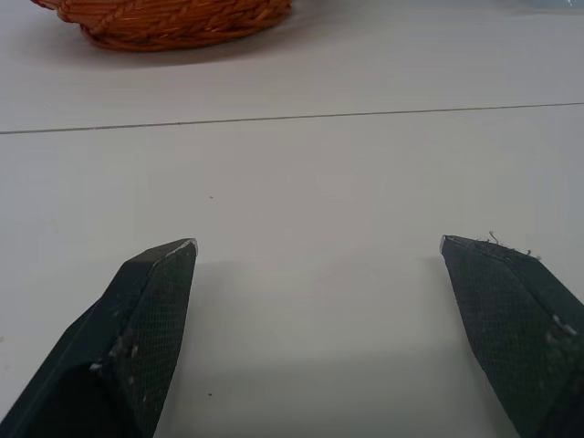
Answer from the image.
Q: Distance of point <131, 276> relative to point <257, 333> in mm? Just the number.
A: 42
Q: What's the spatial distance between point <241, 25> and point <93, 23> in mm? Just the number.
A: 104
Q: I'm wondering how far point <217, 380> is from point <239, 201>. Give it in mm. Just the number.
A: 72
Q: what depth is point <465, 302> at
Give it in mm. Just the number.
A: 89
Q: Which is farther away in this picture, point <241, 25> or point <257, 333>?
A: point <241, 25>
